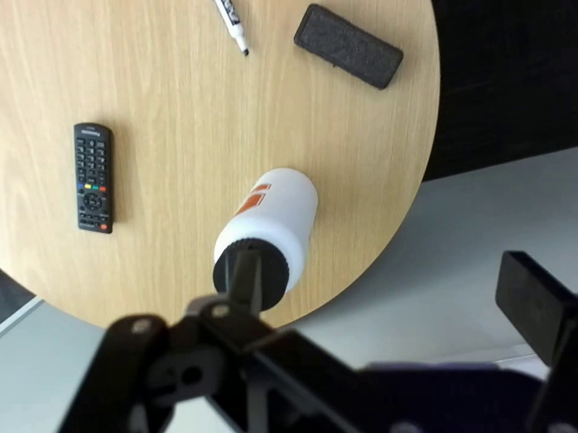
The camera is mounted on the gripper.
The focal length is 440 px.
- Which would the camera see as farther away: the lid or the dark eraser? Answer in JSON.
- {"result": "dark eraser"}
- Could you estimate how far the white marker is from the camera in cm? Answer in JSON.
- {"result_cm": 54}
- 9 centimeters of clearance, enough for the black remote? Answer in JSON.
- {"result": true}
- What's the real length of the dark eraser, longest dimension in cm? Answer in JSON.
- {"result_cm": 12}
